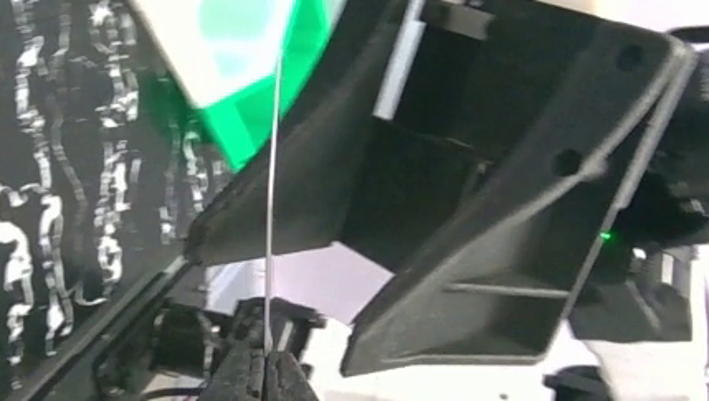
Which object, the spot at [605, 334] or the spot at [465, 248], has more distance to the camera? The spot at [605, 334].
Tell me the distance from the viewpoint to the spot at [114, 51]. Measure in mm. 502 millimeters.
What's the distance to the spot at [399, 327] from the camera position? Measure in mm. 186 millimeters.
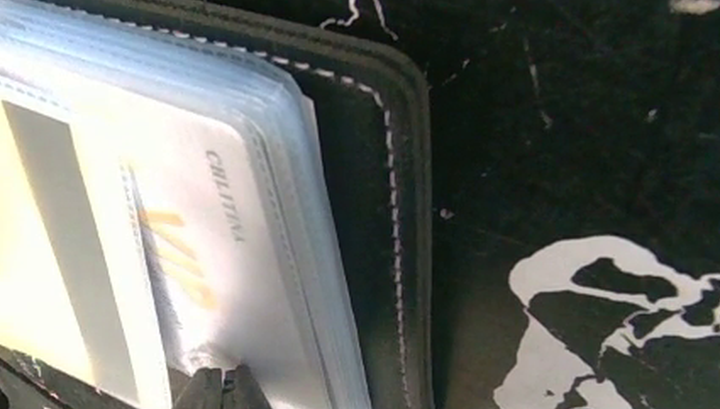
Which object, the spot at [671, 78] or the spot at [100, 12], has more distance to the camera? The spot at [100, 12].
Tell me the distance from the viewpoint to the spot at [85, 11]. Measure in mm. 99 millimeters.
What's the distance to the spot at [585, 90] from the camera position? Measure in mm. 77 millimeters.
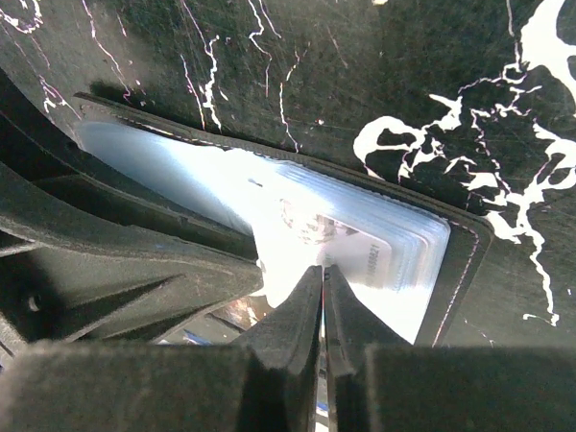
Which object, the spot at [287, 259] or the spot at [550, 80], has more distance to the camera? The spot at [287, 259].
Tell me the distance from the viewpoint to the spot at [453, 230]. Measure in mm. 119 millimeters.
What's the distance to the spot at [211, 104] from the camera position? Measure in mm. 136 millimeters.
